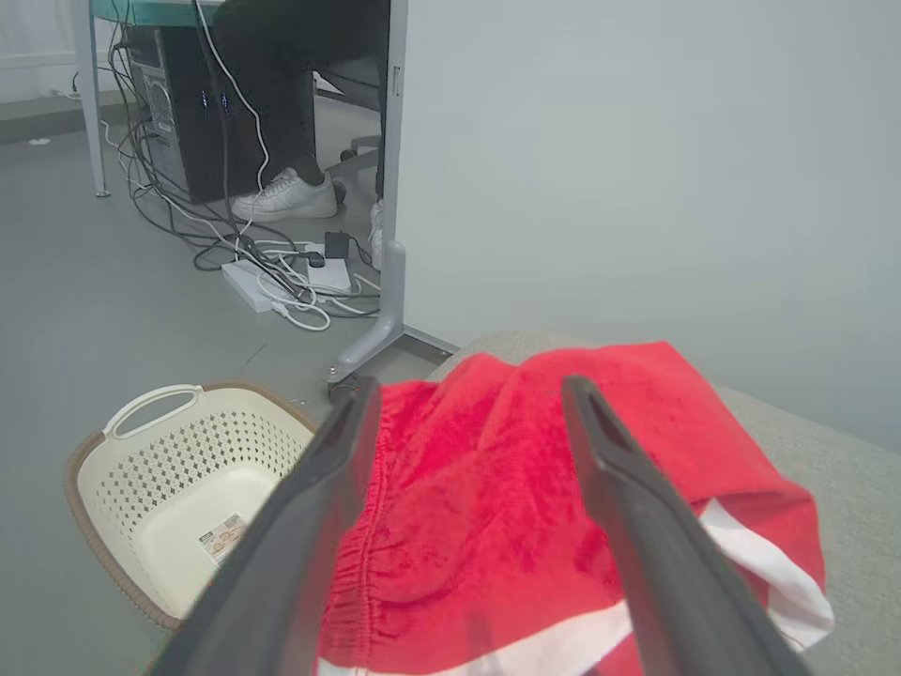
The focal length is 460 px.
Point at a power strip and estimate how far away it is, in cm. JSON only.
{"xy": [327, 276], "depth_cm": 112.9}
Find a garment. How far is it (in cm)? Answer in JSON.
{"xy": [481, 527], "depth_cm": 16.7}
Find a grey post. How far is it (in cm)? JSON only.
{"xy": [392, 234], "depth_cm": 80.8}
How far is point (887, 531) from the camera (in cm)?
27.7
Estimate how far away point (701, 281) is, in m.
0.614
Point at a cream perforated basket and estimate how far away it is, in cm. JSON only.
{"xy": [83, 469], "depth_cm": 48.4}
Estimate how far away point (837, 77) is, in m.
0.453
